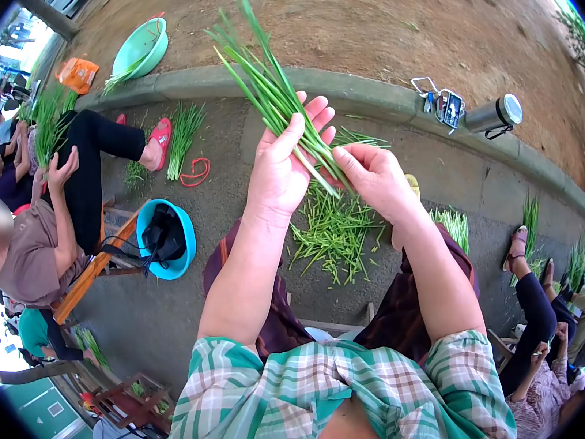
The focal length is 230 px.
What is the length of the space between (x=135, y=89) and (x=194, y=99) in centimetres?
32.5

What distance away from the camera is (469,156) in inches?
26.77

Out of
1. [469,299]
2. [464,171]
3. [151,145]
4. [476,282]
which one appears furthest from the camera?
[151,145]

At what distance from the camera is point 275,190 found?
0.826ft

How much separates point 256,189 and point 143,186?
3.113 feet

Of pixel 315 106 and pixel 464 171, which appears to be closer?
pixel 315 106

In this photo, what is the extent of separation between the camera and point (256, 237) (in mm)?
268

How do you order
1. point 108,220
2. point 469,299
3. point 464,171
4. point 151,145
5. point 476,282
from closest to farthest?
point 469,299, point 476,282, point 464,171, point 151,145, point 108,220

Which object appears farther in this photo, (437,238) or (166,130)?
(166,130)

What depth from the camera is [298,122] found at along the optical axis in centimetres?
24.8

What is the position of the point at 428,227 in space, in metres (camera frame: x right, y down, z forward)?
(0.159, 0.011, 0.228)

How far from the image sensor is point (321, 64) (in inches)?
25.49

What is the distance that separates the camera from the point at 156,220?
819 mm

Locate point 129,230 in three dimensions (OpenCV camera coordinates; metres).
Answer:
(-0.692, 0.057, 0.771)

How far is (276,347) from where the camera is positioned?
0.375 meters

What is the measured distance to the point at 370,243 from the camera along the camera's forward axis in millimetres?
762

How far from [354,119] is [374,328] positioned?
673mm

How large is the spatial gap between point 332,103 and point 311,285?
2.135 ft

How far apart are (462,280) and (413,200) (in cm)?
13.5

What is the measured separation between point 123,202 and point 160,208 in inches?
16.32

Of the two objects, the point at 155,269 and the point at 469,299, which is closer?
the point at 469,299

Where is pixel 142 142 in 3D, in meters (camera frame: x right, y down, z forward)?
(-0.582, -0.290, 0.689)

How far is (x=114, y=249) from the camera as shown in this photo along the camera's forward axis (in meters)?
0.697
